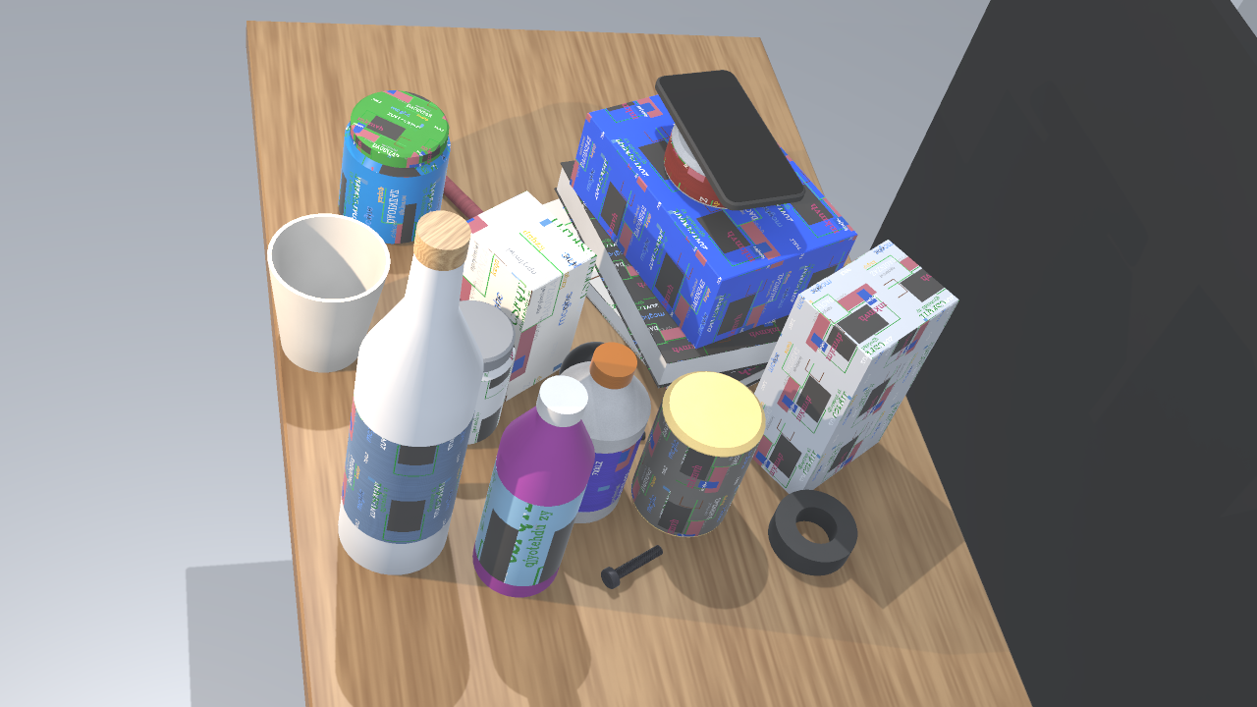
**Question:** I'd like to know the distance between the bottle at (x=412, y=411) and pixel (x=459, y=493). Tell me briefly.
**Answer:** Close to 20 centimeters.

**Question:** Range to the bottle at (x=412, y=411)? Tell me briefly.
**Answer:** 88 centimeters, roughly.

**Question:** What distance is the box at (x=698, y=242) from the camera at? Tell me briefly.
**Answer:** About 111 centimeters.

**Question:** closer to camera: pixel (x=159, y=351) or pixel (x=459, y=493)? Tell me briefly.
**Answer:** Looks like pixel (x=459, y=493).

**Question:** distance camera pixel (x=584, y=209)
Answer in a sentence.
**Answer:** The depth is 123 centimeters.

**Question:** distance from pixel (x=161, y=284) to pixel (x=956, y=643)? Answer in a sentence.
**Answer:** My estimate is 148 centimeters.

